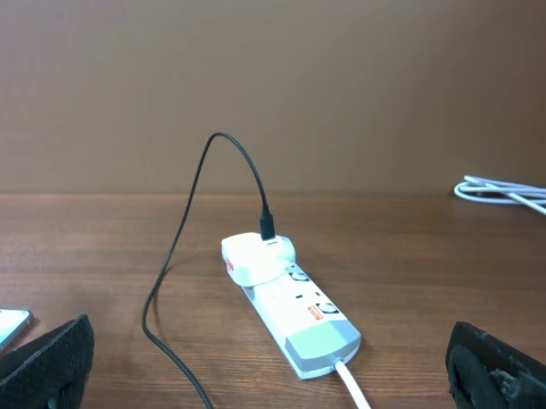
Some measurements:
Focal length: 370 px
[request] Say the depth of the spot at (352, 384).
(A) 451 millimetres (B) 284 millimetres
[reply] B
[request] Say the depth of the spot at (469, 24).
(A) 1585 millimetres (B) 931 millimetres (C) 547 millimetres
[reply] C
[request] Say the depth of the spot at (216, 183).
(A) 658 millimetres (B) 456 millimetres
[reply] A
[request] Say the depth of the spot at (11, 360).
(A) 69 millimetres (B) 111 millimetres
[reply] A
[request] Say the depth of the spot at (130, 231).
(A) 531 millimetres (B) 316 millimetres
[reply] A
